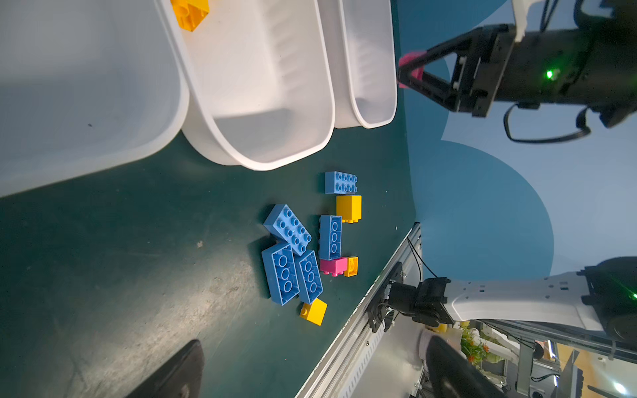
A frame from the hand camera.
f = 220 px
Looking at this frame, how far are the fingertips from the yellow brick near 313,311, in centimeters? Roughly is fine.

25cm.

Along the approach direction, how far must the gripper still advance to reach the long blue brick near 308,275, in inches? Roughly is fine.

7in.

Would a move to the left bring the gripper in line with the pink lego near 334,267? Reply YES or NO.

NO.

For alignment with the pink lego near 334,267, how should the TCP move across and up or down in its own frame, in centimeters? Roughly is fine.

3cm right, 13cm down.

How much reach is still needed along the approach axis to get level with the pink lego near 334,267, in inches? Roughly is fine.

8in.

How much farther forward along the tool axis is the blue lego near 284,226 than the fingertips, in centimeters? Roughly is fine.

17cm.

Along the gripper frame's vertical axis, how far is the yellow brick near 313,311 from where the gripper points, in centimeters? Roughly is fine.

18cm down.

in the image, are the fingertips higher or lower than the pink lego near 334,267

Lower.

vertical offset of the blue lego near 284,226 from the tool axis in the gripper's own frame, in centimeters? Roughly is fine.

4cm down.

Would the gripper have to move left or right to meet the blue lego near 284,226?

Left.

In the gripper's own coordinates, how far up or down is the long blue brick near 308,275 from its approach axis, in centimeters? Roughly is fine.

12cm down.

